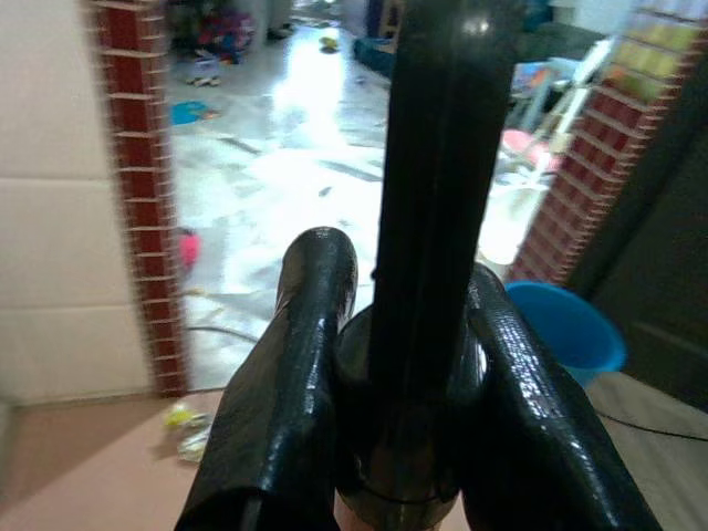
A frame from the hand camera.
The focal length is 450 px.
(1) What depth does the camera see the spot at 121,96 at? Round it. Write numbers in words.
Solution: fifty-six centimetres
(2) Tell me the distance between the camera and the spot at 337,239. Round it. Write numbers in words.
Solution: ten centimetres
(3) How far into the scene is the spot at 559,287, counting from the camera? Round it. Write numbers in words.
Solution: one hundred seven centimetres
